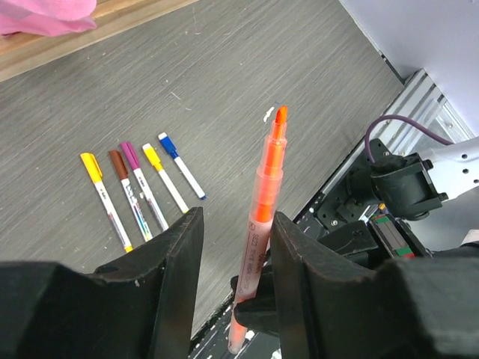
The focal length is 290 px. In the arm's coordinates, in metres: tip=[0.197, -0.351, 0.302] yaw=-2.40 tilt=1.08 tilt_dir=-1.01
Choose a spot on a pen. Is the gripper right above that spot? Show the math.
Pen: pixel (88, 160)
Going straight down, the gripper lands at: (235, 213)
Gap right in the image ≈ -0.110 m
Gap up in the image ≈ 0.079 m
Image right, in the arm's axes = (cos(yaw), sin(yaw)) = (cos(-2.40), sin(-2.40)) = (-0.737, -0.675)
Image up, in the arm's axes = (-sin(yaw), cos(yaw)) = (0.675, -0.737)
Move = gap right × image right + gap up × image up = -0.110 × (-0.737, -0.675) + 0.079 × (0.675, -0.737) = (0.134, 0.016) m
Goal = tip + move = (0.197, -0.351) + (0.134, 0.016) = (0.331, -0.335) m
Distance to move = √(0.134² + 0.016²) = 0.135 m
Lined up (within 0.02 m)? 0.135 ≥ 0.02, so no
